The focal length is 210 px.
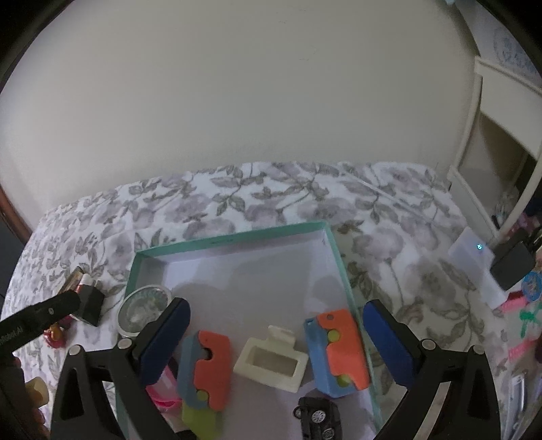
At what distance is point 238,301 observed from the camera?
198 millimetres

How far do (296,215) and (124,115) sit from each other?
0.400 meters

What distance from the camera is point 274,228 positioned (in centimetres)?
21.8

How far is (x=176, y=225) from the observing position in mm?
271

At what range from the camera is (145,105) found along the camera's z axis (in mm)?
278

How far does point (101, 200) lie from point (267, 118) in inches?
16.50

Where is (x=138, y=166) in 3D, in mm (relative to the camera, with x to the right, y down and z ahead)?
(-307, -163, 374)

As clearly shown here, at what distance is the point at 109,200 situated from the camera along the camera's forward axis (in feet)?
1.161

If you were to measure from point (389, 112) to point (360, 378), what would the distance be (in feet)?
1.277

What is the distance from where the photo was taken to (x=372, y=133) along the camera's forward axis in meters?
0.313

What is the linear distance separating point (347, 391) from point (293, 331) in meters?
0.075

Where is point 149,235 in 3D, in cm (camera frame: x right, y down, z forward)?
(-18.2, -0.4, 26.4)

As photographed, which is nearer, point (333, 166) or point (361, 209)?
point (361, 209)

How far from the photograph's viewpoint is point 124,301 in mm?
167

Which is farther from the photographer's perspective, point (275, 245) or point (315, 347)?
point (275, 245)

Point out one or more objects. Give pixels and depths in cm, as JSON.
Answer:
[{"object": "cream holder", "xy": [271, 362], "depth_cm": 13.9}]

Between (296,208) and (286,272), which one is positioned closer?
(286,272)

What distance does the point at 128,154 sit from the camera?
13.84 inches
